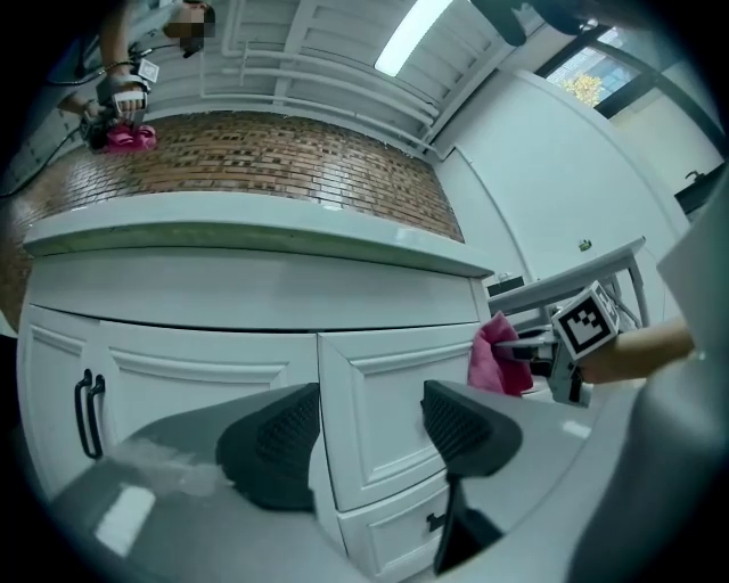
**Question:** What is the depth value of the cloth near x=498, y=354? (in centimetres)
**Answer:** 24.6 centimetres

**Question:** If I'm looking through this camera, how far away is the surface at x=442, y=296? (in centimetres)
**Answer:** 27.0 centimetres

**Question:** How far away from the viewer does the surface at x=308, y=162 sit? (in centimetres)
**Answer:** 90.0 centimetres

